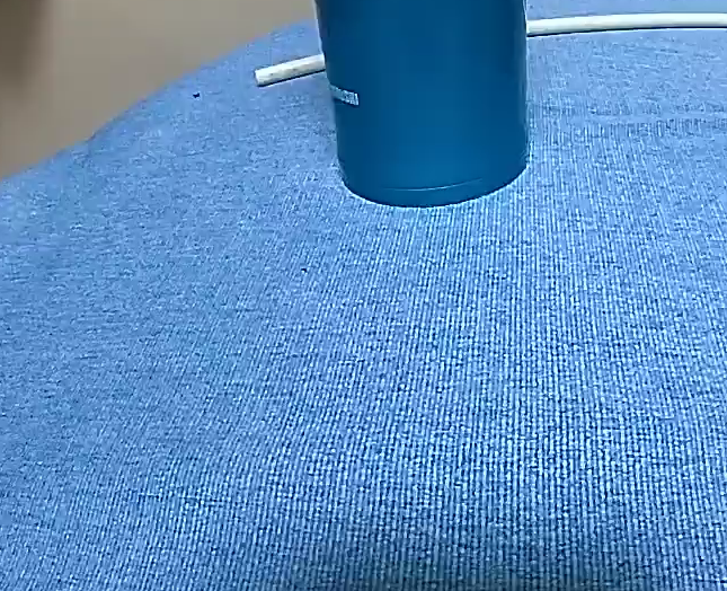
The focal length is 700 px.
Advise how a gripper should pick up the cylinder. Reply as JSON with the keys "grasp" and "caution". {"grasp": "Close the jaws around opposite sides of the upright body and lift straight up.", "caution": "Keep it upright in case it holds liquid, grip firmly because the surface looks smooth, and avoid snagging the fabric or the white rod or cord behind it."}
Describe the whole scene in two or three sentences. A dark blue-teal cylindrical object, with its top out of frame, stands on a lighter blue fabric surface with fine ribbing. A thin white rod or cord runs behind it, and a plain brownish area shows in the upper left corner.
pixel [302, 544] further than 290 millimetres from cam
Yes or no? no
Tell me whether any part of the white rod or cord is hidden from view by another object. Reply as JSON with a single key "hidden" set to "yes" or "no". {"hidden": "yes"}
